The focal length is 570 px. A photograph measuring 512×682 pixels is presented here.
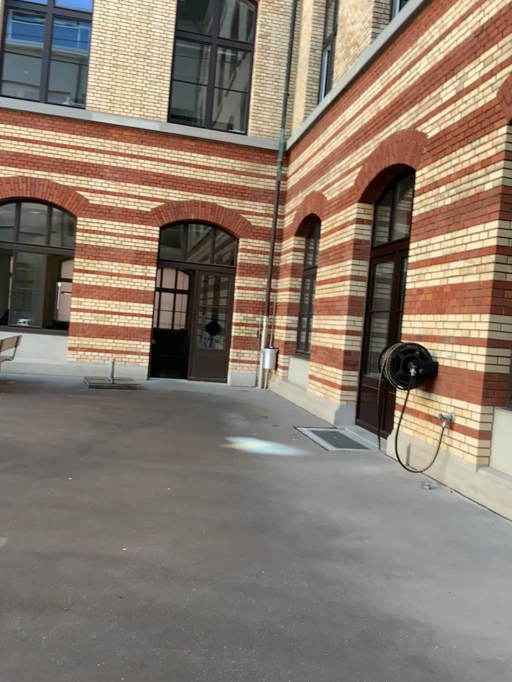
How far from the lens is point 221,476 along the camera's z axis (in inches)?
191

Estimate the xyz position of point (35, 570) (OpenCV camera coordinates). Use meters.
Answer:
(-1.15, 1.20, 2.95)

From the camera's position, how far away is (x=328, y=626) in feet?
8.48

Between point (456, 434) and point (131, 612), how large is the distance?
3347 mm

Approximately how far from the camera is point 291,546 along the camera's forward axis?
137 inches

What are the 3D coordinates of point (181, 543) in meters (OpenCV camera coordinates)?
(-0.46, 1.23, 3.43)

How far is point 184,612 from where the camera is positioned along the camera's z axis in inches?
104

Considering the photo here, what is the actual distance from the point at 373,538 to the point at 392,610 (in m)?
0.91

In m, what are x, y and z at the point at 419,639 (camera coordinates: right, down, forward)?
(0.72, 1.33, 2.52)

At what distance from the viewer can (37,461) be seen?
4941 mm

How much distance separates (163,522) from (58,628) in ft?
4.37

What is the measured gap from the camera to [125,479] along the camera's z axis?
15.2 ft

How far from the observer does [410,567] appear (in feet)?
10.7

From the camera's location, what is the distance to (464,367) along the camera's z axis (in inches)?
196

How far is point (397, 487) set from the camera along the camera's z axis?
4758 millimetres
